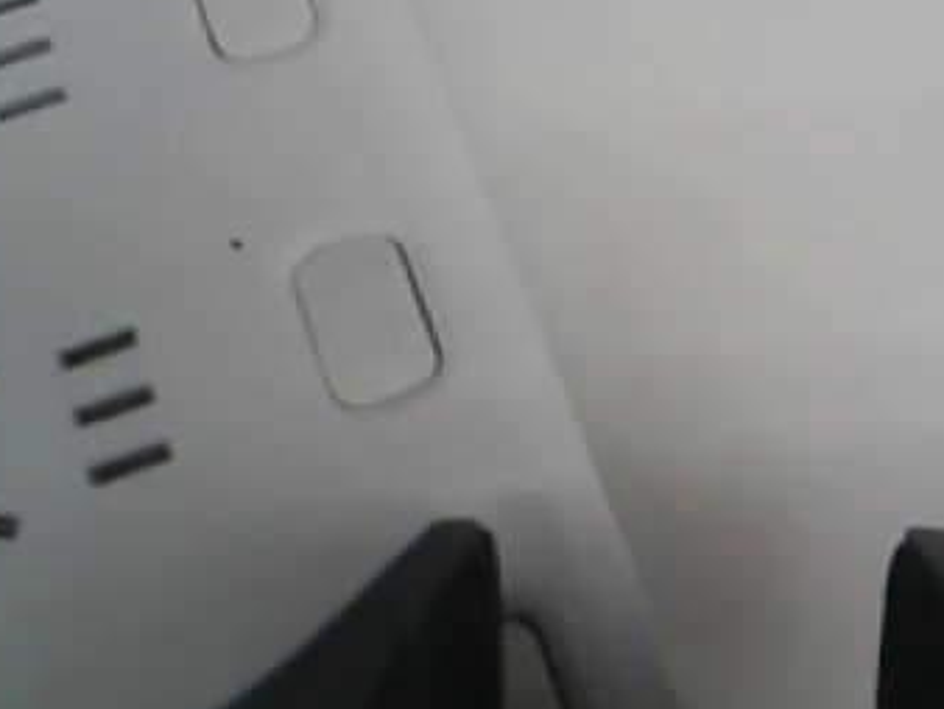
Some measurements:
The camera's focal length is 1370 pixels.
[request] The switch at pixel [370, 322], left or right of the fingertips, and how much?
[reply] That's 0.031 m to the left.
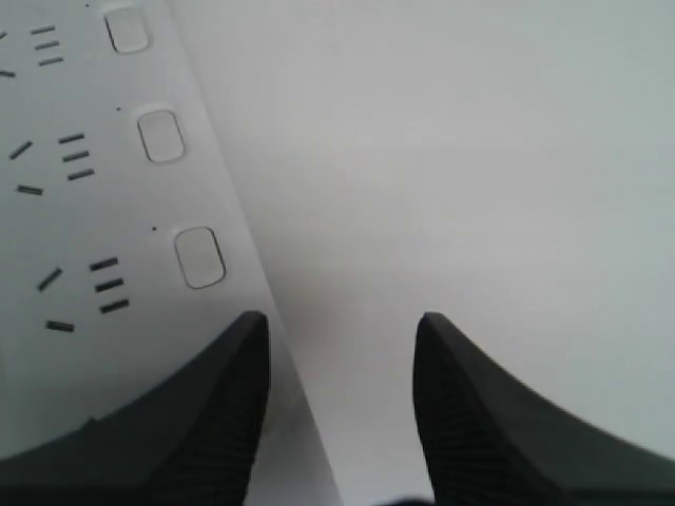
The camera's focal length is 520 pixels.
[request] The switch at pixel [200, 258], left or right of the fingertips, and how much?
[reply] That's 0.039 m to the left.
